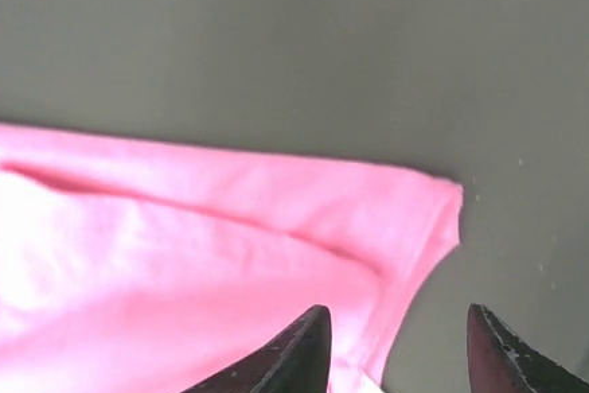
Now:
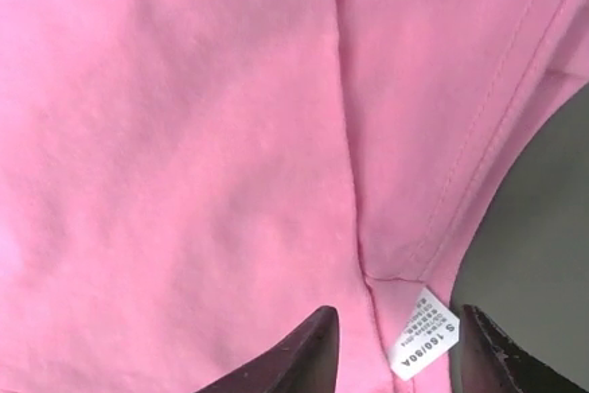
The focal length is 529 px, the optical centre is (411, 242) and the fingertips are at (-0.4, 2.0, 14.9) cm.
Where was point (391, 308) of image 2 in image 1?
[341, 385]
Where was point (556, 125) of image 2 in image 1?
[439, 269]
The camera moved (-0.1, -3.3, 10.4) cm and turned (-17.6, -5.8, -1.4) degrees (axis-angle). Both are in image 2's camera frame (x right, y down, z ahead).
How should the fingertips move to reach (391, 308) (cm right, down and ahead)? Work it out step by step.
Same point in image 1: (341, 385)
Lens distortion: small
Without the rotation = (341, 385) rotated by (17.6, 5.8, 1.4) degrees = (395, 218)
Parallax in y = 218 − 308 = -90 px
Pixels from centre = 218 − 242 = -24 px
Depth = (focal length × move down − pixels from centre × move ahead) ÷ parallax = (529 × (-3.3) − (-24) × 10.4) ÷ (-90) = (-1745.7 − (-249.6)) ÷ (-90) = -1496.1 ÷ (-90) = 16.6 cm
Right of the camera = (x − centre x) × depth ÷ focal length = (391 − 411) × 16.6 ÷ 529 = -0.6 cm
Down from the camera = (y − centre y) × depth ÷ focal length = (308 − 242) × 16.6 ÷ 529 = 2.1 cm
Offset = (right, down, depth) − fingertips = (-0.6, 2.1, 16.6) − (-0.4, 2.0, 14.9) = (-0.2, 0.1, 1.7) cm
Is that point where the fingertips would close? maybe
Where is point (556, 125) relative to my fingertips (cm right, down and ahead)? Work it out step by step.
Same point in image 1: (439, 269)
Lens distortion: small
Without the rotation = (439, 269) rotated by (17.6, 5.8, 1.4) degrees = (497, 104)
Parallax in x = 497 − 556 = -59 px
Pixels from centre = 497 − 411 = 86 px
Depth = (focal length × move right − pixels from centre × move ahead) ÷ parallax = (529 × (-0.1) − 86 × 10.4) ÷ (-59) = (-52.9 − 894.4) ÷ (-59) = -947.3 ÷ (-59) = 16.1 cm
Right of the camera = (x − centre x) × depth ÷ focal length = (556 − 411) × 16.1 ÷ 529 = 4.4 cm
Down from the camera = (y − centre y) × depth ÷ focal length = (125 − 242) × 16.1 ÷ 529 = -3.6 cm
Offset = (right, down, depth) − fingertips = (4.4, -3.6, 16.1) − (-0.4, 2.0, 14.9) = (4.8, -5.6, 1.2) cm
Is that point where the fingertips would close? no
